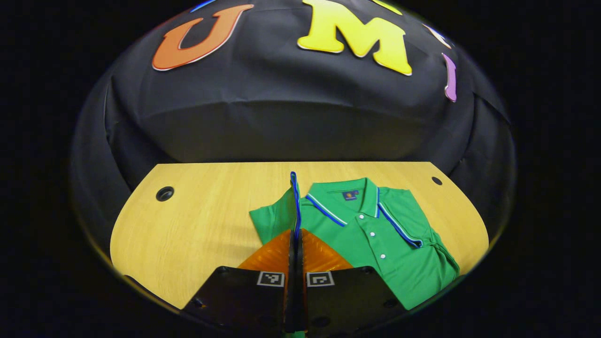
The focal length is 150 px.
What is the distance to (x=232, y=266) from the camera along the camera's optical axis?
5.94 inches

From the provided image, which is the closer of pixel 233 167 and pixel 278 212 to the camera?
pixel 278 212

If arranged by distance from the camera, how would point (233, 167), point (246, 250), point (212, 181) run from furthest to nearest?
point (233, 167)
point (212, 181)
point (246, 250)

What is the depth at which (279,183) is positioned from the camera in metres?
0.32

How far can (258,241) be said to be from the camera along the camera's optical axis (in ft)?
0.64

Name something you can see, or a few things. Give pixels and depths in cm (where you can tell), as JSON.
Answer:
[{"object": "sleeve", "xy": [290, 203]}, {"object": "shirt", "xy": [375, 240], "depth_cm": 19.5}, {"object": "worktop", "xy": [197, 225], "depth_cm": 19.8}]

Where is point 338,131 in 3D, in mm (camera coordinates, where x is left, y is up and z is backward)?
(-100, 116, -359)

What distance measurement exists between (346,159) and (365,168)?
0.06 m

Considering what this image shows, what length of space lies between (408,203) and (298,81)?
398mm

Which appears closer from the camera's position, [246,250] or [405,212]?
[246,250]

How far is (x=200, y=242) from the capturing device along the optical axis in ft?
0.56

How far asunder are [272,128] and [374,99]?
10.75 inches

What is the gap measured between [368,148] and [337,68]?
0.875ft

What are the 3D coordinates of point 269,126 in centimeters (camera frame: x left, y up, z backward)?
(7.0, 11.9, -33.2)

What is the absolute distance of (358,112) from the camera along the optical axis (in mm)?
329

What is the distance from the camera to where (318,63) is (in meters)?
0.25

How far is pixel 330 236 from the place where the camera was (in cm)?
21.0

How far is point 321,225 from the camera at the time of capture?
22.9 cm
